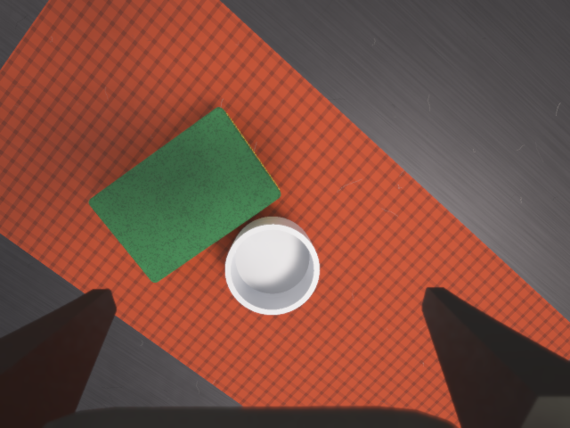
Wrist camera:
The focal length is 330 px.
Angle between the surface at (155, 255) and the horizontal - 0°
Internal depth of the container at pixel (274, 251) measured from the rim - 2.6 centimeters
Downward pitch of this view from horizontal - 80°
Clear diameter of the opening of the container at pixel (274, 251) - 5.5 centimeters
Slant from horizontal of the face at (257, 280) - 0°
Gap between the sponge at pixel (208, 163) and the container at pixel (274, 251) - 0.5 centimeters
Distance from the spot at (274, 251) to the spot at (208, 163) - 7.9 centimeters
